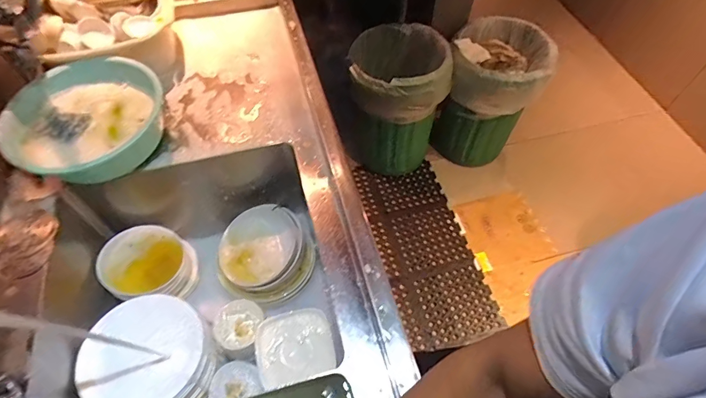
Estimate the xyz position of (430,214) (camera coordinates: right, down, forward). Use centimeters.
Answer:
(34.5, 7.0, 176.7)

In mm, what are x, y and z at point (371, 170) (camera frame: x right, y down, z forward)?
(94, -139, 1958)

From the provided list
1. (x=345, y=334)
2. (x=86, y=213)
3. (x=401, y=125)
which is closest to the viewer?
(x=345, y=334)

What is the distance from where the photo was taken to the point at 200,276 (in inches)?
43.91

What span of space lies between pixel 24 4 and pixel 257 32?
1.749ft

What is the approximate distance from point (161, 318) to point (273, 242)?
0.31 meters

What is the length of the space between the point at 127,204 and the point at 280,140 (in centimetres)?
43.8

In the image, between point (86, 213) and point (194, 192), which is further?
point (194, 192)

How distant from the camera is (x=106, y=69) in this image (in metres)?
0.94

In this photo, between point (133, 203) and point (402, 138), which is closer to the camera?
point (133, 203)

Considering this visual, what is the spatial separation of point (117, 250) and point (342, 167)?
24.37 inches

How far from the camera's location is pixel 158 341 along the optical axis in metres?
0.80

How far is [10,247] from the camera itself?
78.3 centimetres

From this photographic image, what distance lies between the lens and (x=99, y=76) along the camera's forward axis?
938 mm

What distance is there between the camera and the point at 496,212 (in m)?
1.77

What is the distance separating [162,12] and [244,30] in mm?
220

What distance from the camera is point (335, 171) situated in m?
0.83

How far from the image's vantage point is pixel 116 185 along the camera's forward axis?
0.98 meters

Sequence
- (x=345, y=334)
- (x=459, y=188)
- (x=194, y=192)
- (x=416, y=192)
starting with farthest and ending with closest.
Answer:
(x=459, y=188) > (x=416, y=192) > (x=194, y=192) > (x=345, y=334)

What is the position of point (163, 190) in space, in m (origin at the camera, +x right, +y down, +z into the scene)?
(-0.491, -0.023, 1.024)

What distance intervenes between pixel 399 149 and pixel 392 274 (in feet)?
1.81

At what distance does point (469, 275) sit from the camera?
1605mm

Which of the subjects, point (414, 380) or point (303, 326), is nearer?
point (414, 380)
